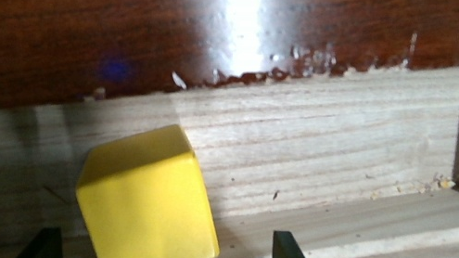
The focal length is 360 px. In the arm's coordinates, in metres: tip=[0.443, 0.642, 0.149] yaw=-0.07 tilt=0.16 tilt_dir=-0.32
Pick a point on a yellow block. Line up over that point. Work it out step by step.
Yellow block: at (145, 205)
Spot straight below the gripper: (170, 239)
Offset right in the image ≈ -0.011 m
Offset up in the image ≈ 0.026 m
Image right, in the arm's axes = (cos(yaw), sin(yaw)) = (cos(-0.07), sin(-0.07)) = (0.998, -0.070)
Image up, in the arm's axes = (-sin(yaw), cos(yaw)) = (0.070, 0.998)
Move = offset right × image right + offset up × image up = -0.011 × (0.998, -0.070) + 0.026 × (0.070, 0.998) = (-0.009, 0.027) m
Target = tip + move = (0.443, 0.642) + (-0.009, 0.027) = (0.434, 0.669) m
Length of the move = √((-0.009)² + 0.027²) = 0.028 m
Lined up before moving (within 0.02 m)? 0.028 ≥ 0.02, so no
